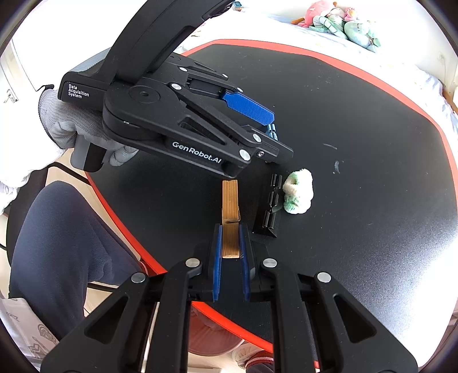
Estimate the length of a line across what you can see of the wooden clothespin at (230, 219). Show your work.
Physical size ~ 1.3 cm
Edges: (221, 219), (240, 219)
Size in pixels = 240 - 221 = 19 px
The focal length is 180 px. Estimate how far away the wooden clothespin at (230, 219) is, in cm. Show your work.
Depth = focal length * physical size / size in pixels = 180 * 1.3 / 19 = 12.3 cm
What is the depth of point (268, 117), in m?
0.164
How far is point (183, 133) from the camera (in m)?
0.072
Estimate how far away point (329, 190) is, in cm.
13.5
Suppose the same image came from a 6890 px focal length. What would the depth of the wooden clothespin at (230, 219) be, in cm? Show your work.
Depth = focal length * physical size / size in pixels = 6890 * 1.3 / 19 = 471.4 cm
